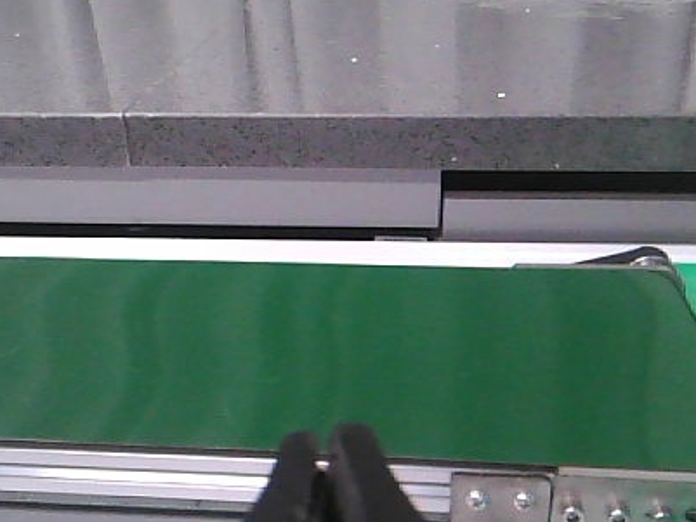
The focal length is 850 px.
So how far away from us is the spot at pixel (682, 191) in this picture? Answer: The depth is 606 mm.
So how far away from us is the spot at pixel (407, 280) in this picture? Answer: The depth is 418 mm.
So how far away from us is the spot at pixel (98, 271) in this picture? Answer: The depth is 430 mm.
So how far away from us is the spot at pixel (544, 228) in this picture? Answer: The depth is 621 mm.
